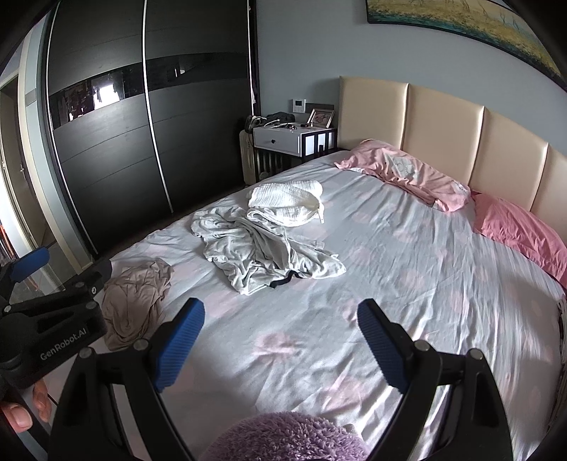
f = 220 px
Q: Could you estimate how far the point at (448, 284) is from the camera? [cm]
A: 43.7 cm
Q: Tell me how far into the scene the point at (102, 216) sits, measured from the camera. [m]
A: 1.151 m
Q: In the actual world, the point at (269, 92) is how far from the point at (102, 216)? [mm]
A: 1705 mm
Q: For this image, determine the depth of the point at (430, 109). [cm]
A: 82.7 cm
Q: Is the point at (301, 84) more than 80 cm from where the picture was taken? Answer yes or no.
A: Yes
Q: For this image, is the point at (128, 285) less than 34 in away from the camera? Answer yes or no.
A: Yes
